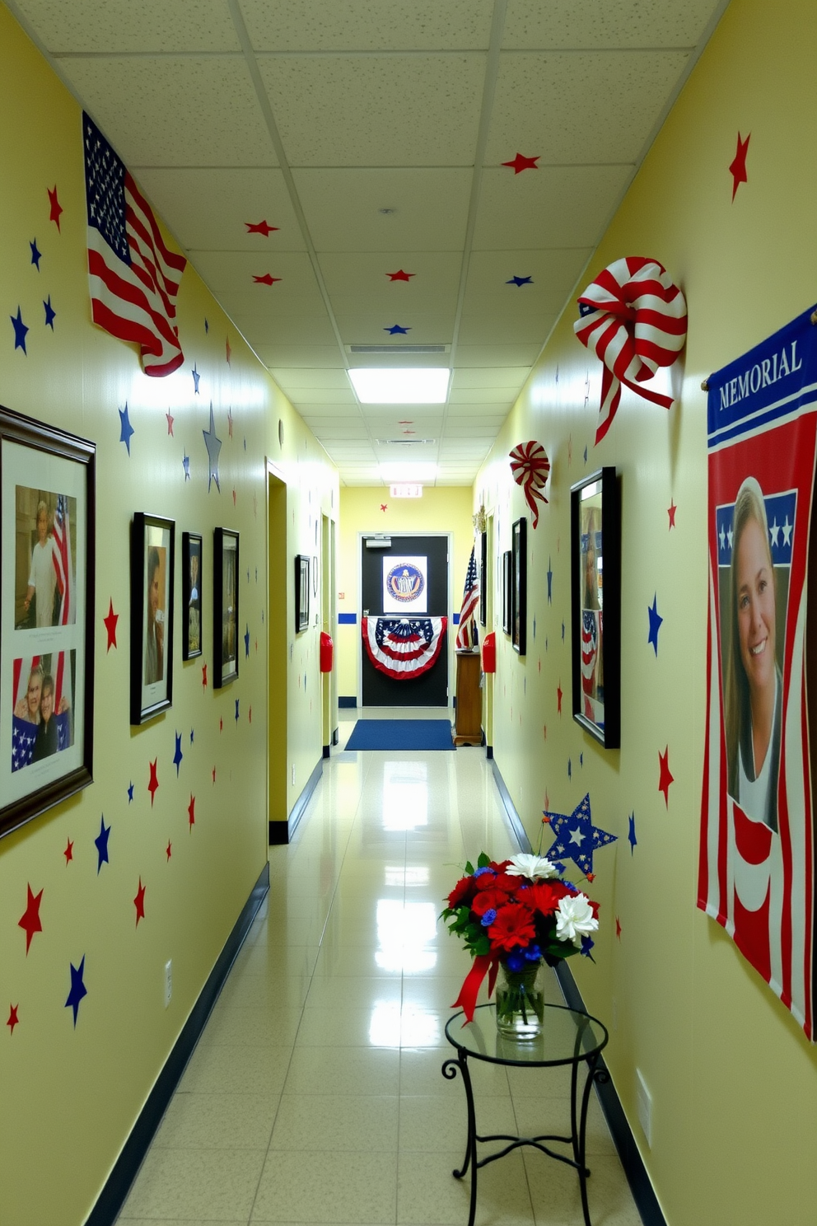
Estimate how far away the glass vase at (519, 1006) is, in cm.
253.1
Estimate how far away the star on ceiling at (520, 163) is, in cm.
270.5
